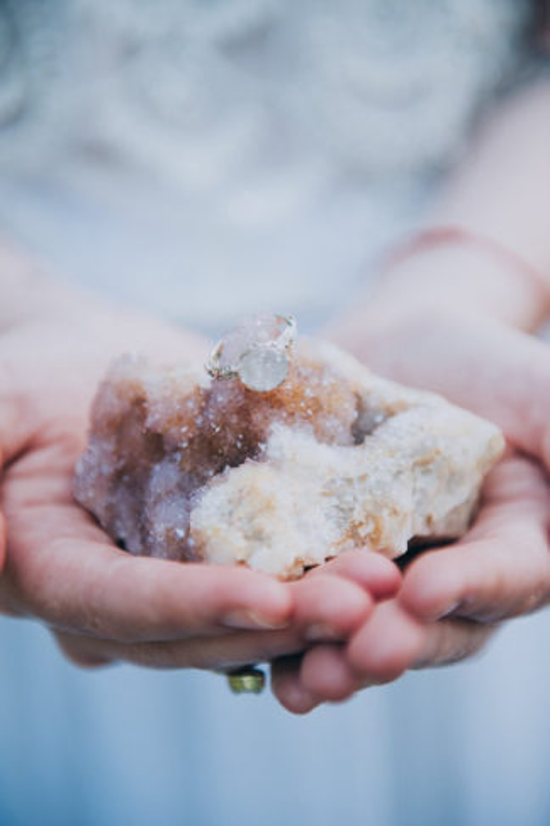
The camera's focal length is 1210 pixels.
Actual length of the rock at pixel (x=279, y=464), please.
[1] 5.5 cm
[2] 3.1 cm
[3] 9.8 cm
[3]
